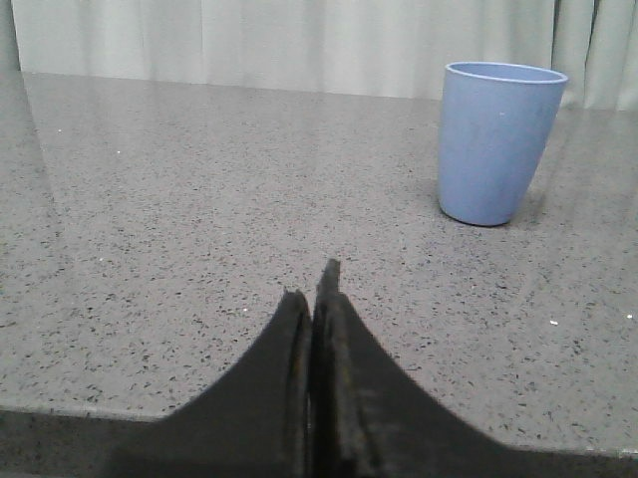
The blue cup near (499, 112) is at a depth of 31 cm.
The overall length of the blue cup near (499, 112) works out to 12 cm.
